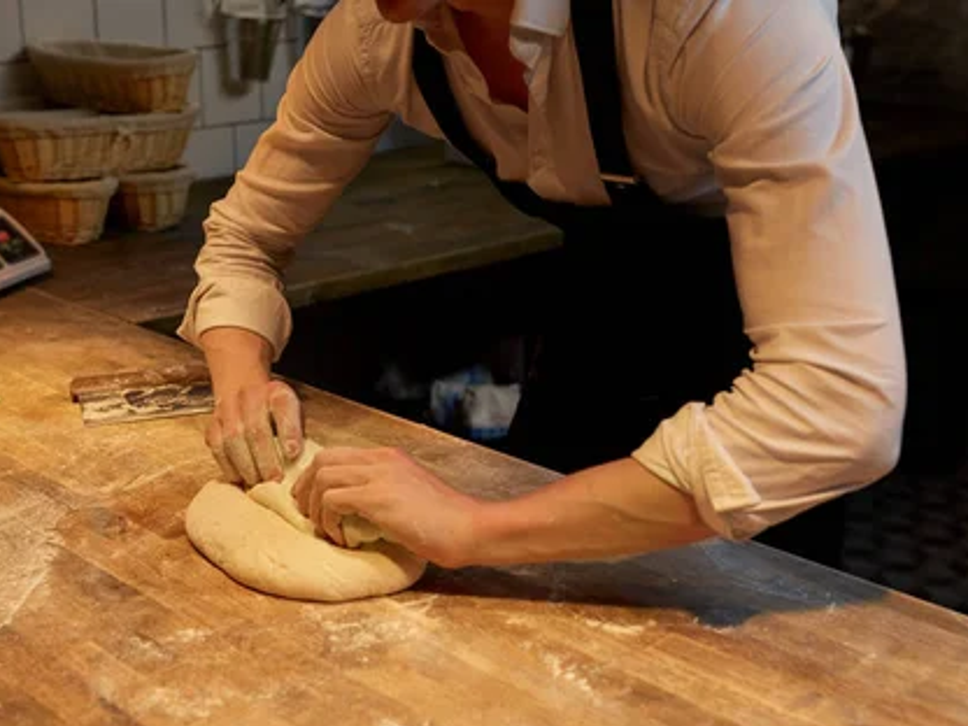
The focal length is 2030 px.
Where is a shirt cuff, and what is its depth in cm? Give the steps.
Pixel: (703, 473)
Edge pixels: (659, 424), (755, 534)
Span in pixels = √((755 - 659)² + (534 - 424)²) = 146 px
Real span ≈ 11.9 cm
Distance = focal length × real span / span in pixels = 2030 × 11.9 / 146 = 165.5 cm
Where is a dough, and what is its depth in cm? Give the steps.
Pixel: (294, 543)
Edge pixels: (187, 510), (415, 582)
Span in pixels = √((415 - 187)² + (582 - 510)²) = 239 px
Real span ≈ 21.2 cm
Distance = focal length × real span / span in pixels = 2030 × 21.2 / 239 = 180.1 cm
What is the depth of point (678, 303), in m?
2.143
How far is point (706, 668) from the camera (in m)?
1.670
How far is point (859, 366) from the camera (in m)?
1.623
